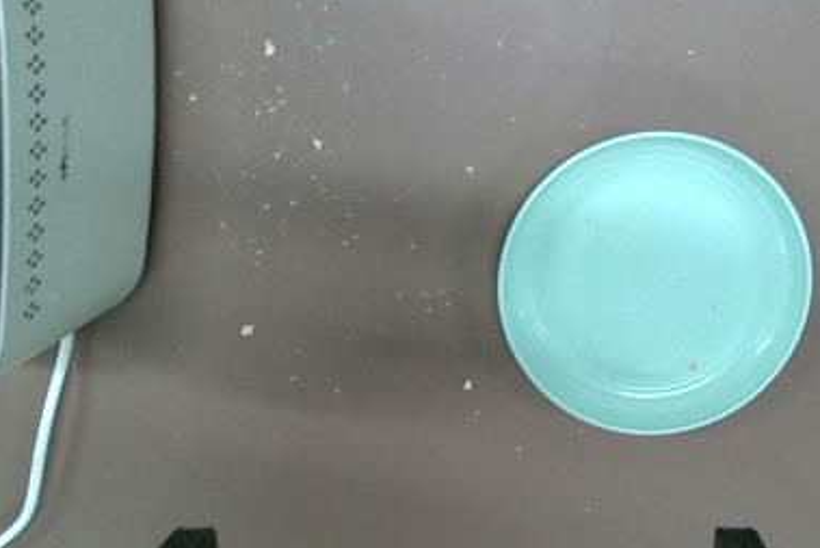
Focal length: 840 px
[request] Is the mint-green plate located at (656,263) too wide for a parallel gripper with a 0.1 metres stroke? (yes/no)
[reply] yes
[request] The camera is staying still. Which way should the mint-green plate located at (656,263) move so it's centred from side to side in the photo?
[reply] left
